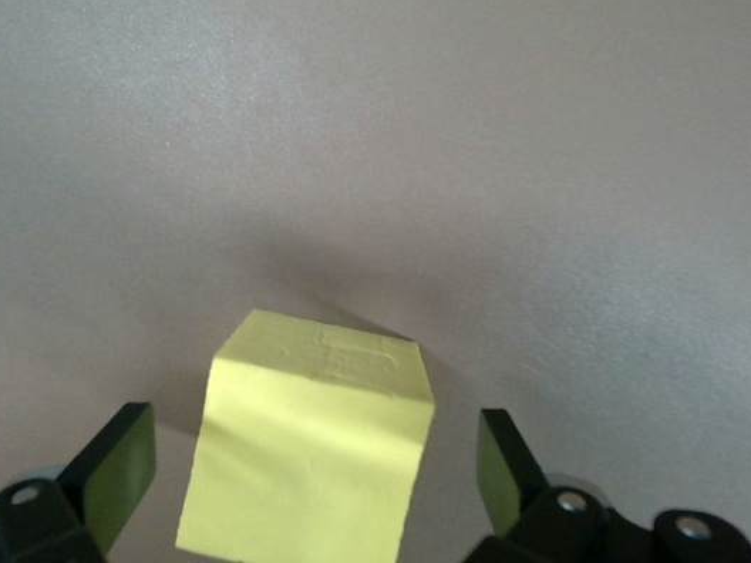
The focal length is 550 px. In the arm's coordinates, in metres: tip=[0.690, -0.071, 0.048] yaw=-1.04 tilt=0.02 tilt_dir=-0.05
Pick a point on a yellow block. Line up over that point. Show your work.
Yellow block: at (307, 449)
Going straight down, the gripper lands at: (316, 436)
Gap right in the image ≈ -0.001 m
Gap up in the image ≈ 0.000 m
Image right, in the arm's axes = (cos(yaw), sin(yaw)) = (cos(-1.04), sin(-1.04)) = (0.506, -0.862)
Image up, in the arm's axes = (-sin(yaw), cos(yaw)) = (0.862, 0.506)
Move = gap right × image right + gap up × image up = -0.001 × (0.506, -0.862) + 0.000 × (0.862, 0.506) = (-0.001, 0.001) m
New position = tip + move = (0.690, -0.071) + (-0.001, 0.001) = (0.689, -0.070) m
Length of the move = √((-0.001)² + 0.001²) = 0.001 m
Already lined up (within 0.02 m)? 0.001 < 0.02, so yes
